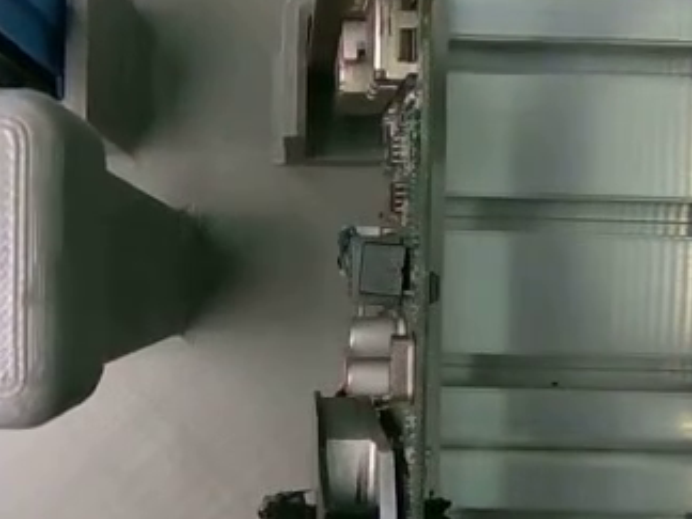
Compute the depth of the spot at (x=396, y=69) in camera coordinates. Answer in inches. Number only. 5.2
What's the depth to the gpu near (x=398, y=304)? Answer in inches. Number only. 5.5
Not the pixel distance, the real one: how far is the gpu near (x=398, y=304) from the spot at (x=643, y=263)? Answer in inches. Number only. 4.0
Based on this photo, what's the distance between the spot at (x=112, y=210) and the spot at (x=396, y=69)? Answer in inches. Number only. 2.4
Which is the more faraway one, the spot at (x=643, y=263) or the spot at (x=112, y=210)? spot at (x=643, y=263)
